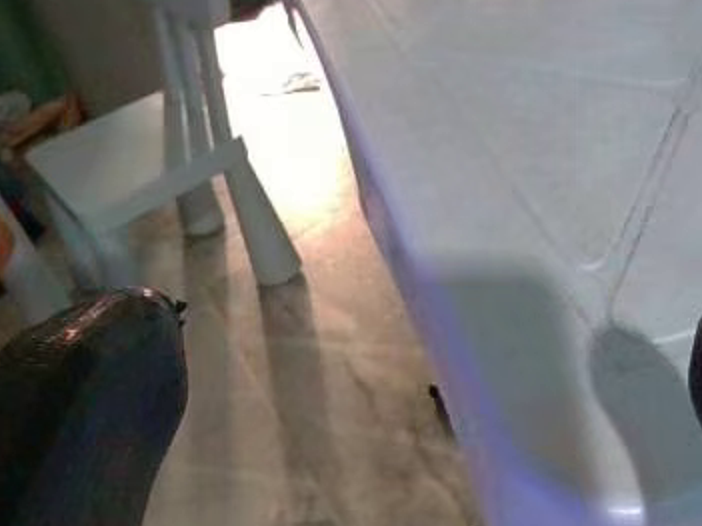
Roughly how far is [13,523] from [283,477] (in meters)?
1.018

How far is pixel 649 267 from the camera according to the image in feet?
0.582

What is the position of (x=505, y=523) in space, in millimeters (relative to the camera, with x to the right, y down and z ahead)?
(29, 49, 149)

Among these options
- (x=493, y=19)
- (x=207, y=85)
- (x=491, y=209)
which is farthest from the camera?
(x=207, y=85)

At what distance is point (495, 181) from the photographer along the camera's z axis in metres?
0.217

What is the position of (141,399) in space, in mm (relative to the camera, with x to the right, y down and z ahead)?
(-23, 15, 90)

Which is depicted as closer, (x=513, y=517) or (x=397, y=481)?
(x=513, y=517)

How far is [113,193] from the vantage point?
1.127 metres

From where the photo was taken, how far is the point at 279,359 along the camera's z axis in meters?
1.213

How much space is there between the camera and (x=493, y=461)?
0.149 meters

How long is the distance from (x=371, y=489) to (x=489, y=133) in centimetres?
83.3

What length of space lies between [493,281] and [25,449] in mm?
132

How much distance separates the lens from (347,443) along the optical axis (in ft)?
3.502

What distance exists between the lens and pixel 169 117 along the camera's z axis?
127.0cm

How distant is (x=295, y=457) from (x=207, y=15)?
23.42 inches

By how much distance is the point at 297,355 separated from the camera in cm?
121.0

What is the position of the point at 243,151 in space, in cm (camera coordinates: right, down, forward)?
(-16.4, -17.1, 125.4)

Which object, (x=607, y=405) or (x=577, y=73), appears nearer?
(x=607, y=405)

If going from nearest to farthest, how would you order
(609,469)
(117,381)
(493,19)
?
(117,381) < (609,469) < (493,19)

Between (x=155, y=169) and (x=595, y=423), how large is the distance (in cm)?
107.5

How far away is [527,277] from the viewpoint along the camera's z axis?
182 mm

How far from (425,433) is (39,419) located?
101.8 centimetres

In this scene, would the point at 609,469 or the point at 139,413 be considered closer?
the point at 139,413
